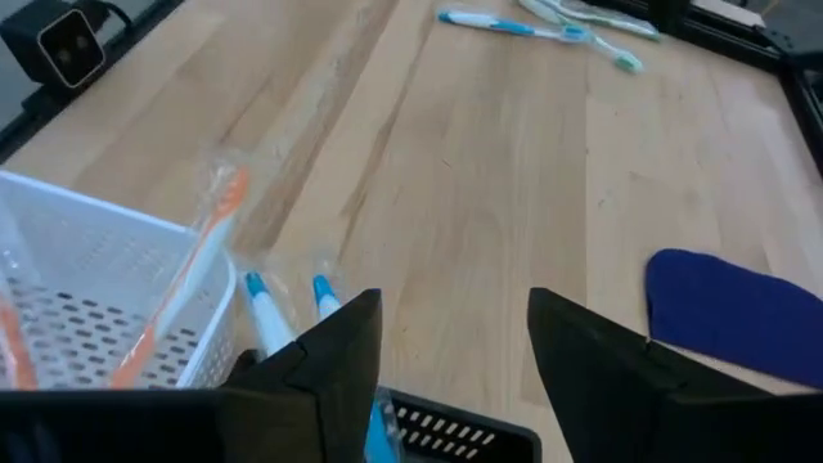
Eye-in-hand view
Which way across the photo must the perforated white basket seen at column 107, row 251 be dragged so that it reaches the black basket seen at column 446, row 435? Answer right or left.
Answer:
Right
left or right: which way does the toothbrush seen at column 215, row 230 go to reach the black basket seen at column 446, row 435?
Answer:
Right
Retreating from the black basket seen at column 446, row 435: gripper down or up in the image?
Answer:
Up
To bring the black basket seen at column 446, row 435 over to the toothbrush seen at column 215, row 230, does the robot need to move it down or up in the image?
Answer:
Up
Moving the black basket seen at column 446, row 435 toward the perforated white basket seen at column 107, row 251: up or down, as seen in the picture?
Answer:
Up
